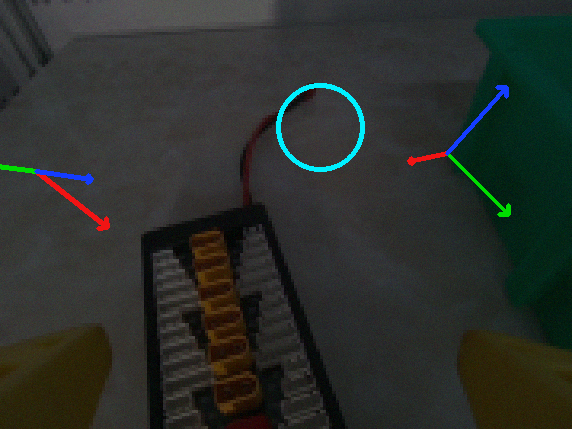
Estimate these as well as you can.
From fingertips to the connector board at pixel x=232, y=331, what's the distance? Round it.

2 inches

